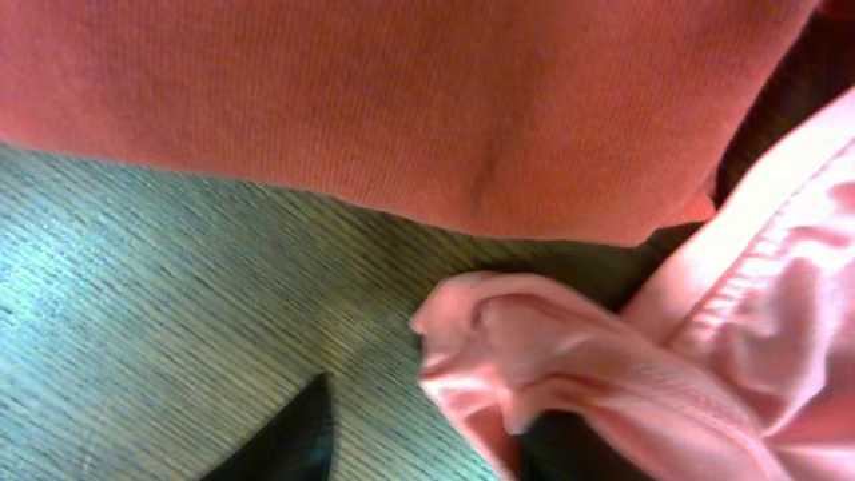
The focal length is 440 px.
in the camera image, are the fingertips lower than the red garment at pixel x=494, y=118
Yes.

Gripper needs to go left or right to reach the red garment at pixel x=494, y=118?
The lateral correction needed for the red garment at pixel x=494, y=118 is to the right.

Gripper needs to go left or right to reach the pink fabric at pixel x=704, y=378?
The lateral correction needed for the pink fabric is to the right.

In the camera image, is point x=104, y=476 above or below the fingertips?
Point x=104, y=476 appears below the fingertips in the camera image.

